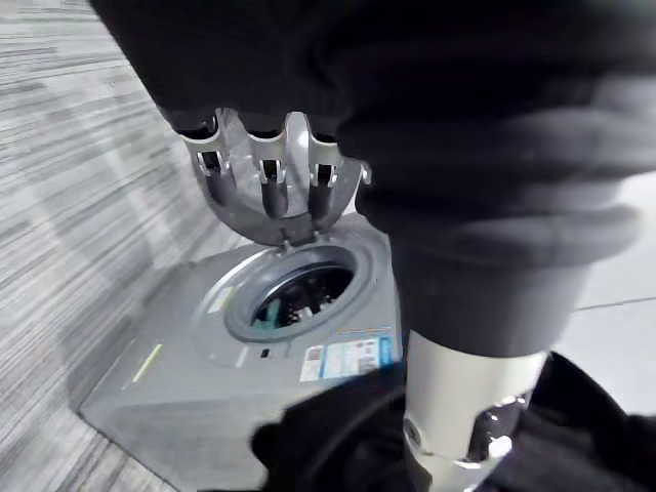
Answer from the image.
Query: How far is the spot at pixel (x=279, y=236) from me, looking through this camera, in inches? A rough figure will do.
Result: 33 inches
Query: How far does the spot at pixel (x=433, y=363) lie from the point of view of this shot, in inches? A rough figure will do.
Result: 3 inches
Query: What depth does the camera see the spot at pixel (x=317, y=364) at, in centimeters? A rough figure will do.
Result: 44 centimeters
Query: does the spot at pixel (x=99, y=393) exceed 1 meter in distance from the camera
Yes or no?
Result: no
